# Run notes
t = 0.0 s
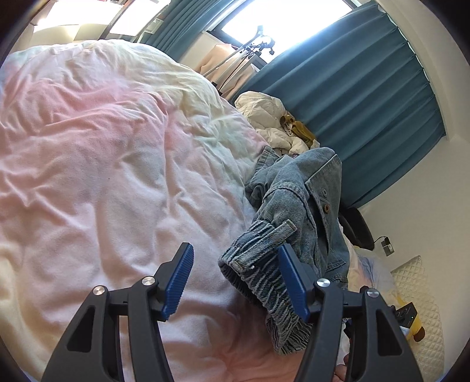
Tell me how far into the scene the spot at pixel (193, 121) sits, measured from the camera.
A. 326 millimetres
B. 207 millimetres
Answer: A.
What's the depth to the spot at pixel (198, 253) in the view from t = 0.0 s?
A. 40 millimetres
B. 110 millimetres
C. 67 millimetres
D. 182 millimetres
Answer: D.
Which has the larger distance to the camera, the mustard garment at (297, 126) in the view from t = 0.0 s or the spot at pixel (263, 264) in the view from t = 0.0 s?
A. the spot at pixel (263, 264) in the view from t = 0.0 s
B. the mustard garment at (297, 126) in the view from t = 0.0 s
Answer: B.
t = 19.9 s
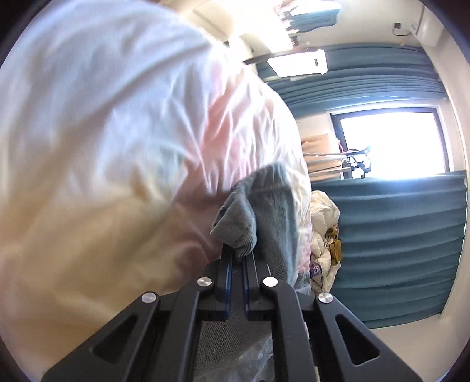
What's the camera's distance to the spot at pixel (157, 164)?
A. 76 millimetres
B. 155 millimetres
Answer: B.
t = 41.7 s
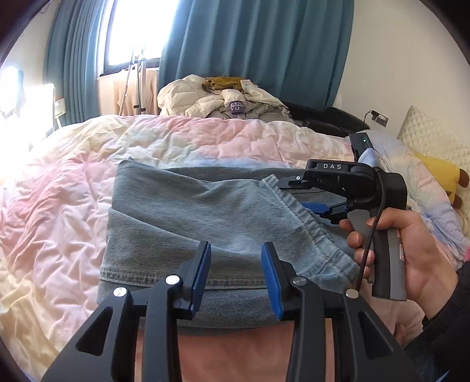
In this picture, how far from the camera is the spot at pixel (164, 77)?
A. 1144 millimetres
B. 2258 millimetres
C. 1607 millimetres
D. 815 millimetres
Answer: A.
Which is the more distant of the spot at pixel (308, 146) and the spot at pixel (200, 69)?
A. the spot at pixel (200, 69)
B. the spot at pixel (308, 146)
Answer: A.
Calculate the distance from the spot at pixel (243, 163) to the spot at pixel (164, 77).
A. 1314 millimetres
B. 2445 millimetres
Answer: A.
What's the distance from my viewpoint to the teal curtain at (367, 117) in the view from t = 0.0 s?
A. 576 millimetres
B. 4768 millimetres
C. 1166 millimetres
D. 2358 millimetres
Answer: C.
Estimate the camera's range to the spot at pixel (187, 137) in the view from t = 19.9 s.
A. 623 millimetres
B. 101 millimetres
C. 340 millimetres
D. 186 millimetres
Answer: D.
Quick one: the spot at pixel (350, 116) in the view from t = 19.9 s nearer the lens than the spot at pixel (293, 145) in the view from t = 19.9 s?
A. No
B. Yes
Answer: A.
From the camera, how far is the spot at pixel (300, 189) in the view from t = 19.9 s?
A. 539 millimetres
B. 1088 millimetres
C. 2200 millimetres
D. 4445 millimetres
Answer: A.
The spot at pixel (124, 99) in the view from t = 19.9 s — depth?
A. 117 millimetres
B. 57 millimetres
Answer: A.
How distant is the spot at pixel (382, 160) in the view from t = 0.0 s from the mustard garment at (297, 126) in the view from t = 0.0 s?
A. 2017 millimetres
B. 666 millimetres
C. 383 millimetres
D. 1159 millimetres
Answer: D.
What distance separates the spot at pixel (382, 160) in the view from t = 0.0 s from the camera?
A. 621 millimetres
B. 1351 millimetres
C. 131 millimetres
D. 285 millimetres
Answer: B.
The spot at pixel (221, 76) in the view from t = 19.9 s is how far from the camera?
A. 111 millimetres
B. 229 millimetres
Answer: B.
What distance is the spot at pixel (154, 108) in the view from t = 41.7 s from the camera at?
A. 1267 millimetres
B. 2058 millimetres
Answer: A.
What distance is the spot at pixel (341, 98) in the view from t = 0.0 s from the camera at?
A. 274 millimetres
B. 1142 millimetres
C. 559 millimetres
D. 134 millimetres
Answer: B.
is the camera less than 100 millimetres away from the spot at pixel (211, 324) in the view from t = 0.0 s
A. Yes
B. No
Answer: B.
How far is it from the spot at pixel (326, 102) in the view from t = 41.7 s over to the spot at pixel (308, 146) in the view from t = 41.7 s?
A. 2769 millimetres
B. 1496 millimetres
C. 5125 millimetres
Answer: B.
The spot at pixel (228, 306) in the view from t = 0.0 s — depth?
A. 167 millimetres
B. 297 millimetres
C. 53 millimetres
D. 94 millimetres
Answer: A.
